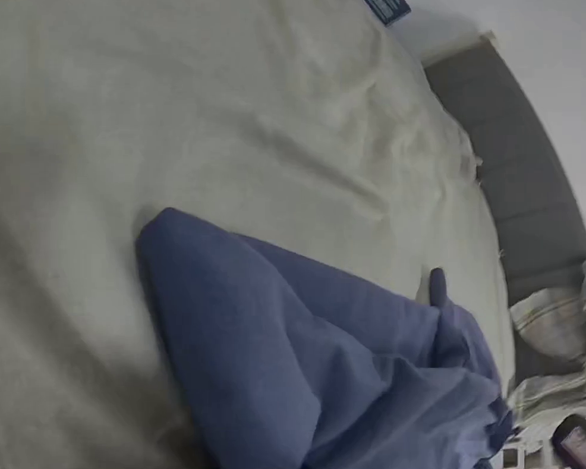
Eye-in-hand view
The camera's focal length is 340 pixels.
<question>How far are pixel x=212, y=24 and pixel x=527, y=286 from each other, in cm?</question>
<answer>A string stretched from pixel x=212, y=24 to pixel x=527, y=286 would measure 87.0 cm.</answer>
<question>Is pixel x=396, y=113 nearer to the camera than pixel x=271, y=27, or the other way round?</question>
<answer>Between pixel x=396, y=113 and pixel x=271, y=27, the nearer to the camera turns out to be pixel x=271, y=27.</answer>
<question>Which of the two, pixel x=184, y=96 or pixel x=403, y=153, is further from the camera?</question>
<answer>Measured from the camera, the farther of pixel x=184, y=96 and pixel x=403, y=153 is pixel x=403, y=153.</answer>
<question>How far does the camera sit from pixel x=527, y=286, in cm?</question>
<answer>Pixel x=527, y=286 lies at roughly 72.0 cm from the camera.</answer>
